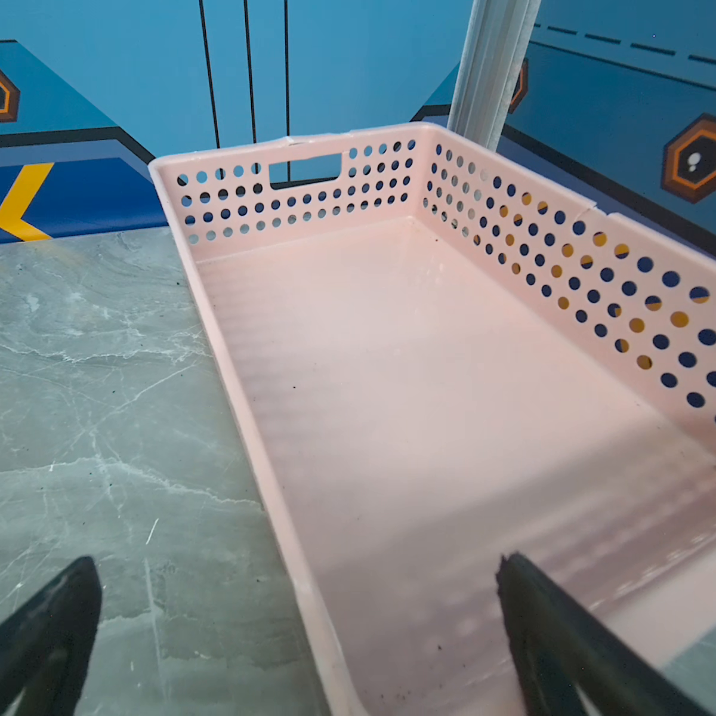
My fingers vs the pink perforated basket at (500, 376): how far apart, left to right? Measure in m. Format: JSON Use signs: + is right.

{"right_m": 0.128}

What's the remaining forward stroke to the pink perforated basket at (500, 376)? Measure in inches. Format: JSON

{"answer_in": 6.4}

